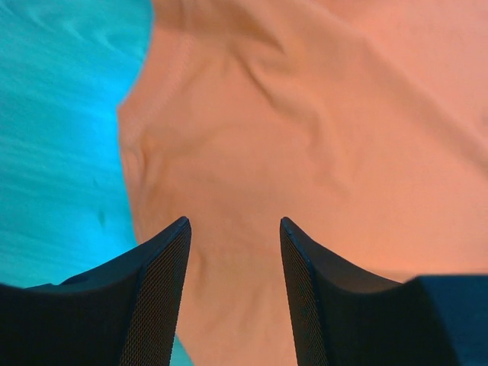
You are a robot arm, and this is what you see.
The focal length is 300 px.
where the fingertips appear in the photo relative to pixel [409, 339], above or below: above
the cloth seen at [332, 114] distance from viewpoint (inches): 10.2
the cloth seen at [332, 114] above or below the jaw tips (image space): above
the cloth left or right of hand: right
